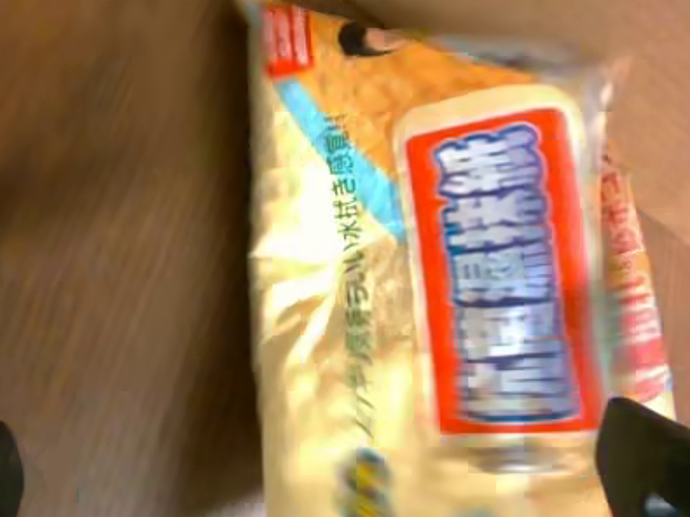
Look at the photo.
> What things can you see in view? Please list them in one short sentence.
I can see a gold packet with a red label, some red and white printed packaging at its right, a brown surface and two dark gripper tips.
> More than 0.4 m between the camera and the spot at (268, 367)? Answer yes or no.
No.
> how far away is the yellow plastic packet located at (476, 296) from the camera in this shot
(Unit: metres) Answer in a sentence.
Along the camera's viewing axis, the yellow plastic packet located at (476, 296) is 0.153 m out.
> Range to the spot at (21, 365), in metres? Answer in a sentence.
Along the camera's viewing axis, the spot at (21, 365) is 0.154 m out.
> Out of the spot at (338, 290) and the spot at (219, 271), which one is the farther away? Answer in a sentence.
Of the spot at (338, 290) and the spot at (219, 271), the one sitting further away is the spot at (219, 271).
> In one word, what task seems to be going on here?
Grasping
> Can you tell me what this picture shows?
A blurry close-up shows a shiny gold packet with Japanese writing and a big red label, lying on a brown surface with dark gripper tips at the edges of the view.
